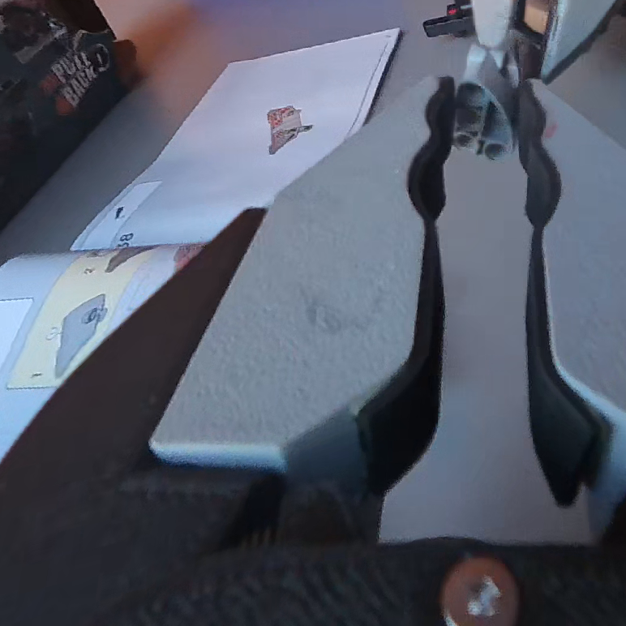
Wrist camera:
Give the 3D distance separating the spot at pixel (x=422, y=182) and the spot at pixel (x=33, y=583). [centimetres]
6.3 centimetres
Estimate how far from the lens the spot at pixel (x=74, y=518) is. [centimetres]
7.3 centimetres
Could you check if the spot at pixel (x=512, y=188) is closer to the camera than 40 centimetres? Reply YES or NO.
YES
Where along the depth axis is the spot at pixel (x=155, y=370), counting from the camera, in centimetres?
8.3 centimetres
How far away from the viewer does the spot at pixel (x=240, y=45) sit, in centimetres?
47.8 centimetres
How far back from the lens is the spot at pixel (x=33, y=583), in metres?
0.070 metres
